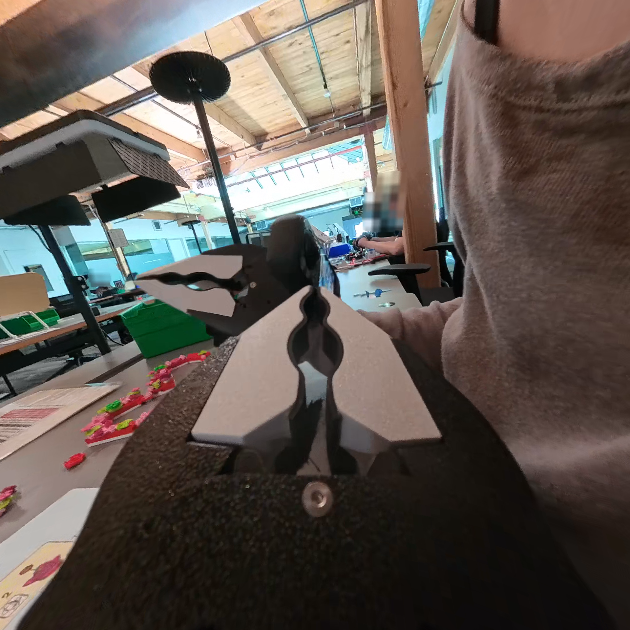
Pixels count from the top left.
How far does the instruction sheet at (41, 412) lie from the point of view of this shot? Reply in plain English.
Along the camera's viewing axis, the instruction sheet at (41, 412) is 15.5in out.

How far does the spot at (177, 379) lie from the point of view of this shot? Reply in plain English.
Along the camera's viewing axis, the spot at (177, 379) is 16.1in out.

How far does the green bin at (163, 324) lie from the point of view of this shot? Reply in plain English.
Along the camera's viewing axis, the green bin at (163, 324) is 21.3in out.

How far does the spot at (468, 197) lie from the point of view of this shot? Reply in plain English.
Along the camera's viewing axis, the spot at (468, 197) is 5.1in out.

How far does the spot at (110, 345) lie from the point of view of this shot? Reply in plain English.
Along the camera's viewing axis, the spot at (110, 345) is 153.9in out.

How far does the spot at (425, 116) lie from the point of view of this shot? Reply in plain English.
Along the camera's viewing axis, the spot at (425, 116) is 56.2in out.

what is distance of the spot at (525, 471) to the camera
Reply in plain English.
The estimated depth of the spot at (525, 471) from the camera is 4.5in.

